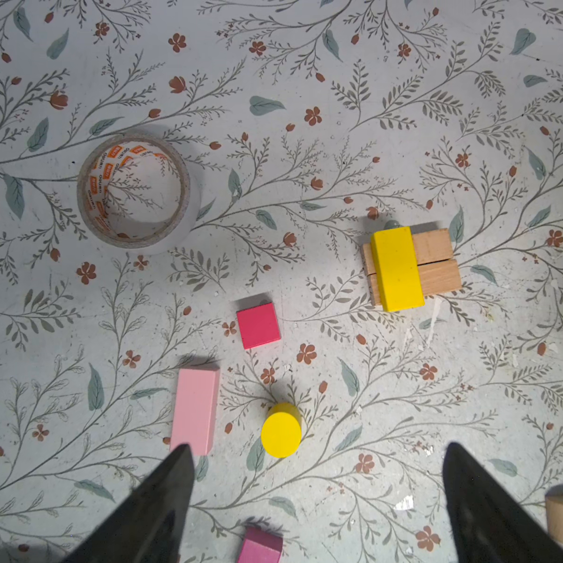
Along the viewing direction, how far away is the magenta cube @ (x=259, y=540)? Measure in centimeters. That's 24.1 centimeters.
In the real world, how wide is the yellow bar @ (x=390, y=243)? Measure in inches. 1.3 inches or so.
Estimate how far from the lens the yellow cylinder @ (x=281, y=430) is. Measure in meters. 0.232 meters.
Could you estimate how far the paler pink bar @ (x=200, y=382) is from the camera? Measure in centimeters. Roughly 24.9 centimeters.
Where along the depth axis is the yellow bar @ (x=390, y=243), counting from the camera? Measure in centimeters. It's about 25.2 centimeters away.
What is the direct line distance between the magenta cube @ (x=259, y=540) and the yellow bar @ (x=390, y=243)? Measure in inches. My estimate is 9.3 inches.
